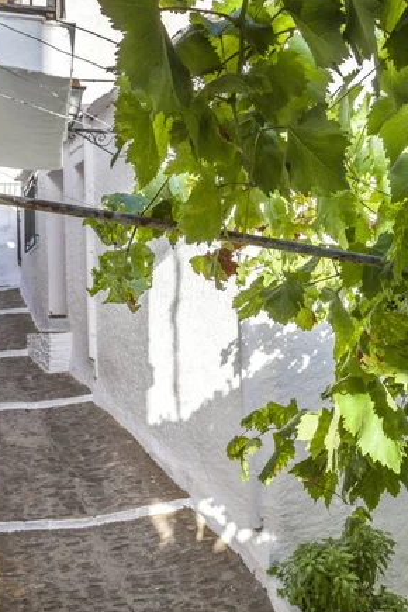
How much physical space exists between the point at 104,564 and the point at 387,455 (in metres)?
5.73

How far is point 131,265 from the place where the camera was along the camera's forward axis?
260 centimetres

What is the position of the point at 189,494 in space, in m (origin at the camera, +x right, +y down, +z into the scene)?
(-0.14, 1.82, 8.11)

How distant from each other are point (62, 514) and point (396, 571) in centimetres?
304

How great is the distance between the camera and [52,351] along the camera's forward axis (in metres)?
13.5

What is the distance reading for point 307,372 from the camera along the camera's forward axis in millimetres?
6581

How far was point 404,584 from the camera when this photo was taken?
691 cm

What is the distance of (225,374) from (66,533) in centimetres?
202

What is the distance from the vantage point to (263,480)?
2.14 meters

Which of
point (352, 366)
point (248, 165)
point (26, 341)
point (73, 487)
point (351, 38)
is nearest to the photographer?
point (351, 38)

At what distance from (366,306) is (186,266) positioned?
5.91 meters

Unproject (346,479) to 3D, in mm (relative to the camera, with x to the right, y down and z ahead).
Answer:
(307, 372, 1808)

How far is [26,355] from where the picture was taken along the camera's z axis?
47.9 ft

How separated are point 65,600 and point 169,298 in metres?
3.17

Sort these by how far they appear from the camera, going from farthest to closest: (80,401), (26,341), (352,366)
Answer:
(26,341), (80,401), (352,366)

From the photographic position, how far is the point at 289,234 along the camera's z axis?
301 centimetres

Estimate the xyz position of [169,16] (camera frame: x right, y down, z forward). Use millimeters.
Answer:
(-345, -2897, 8251)

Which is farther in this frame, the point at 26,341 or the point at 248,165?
the point at 26,341

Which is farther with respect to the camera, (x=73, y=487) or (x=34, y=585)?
(x=73, y=487)

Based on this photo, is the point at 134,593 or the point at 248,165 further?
the point at 134,593

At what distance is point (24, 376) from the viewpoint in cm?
1300

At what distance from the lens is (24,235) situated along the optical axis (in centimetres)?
1893

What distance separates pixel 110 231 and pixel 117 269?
0.13 m
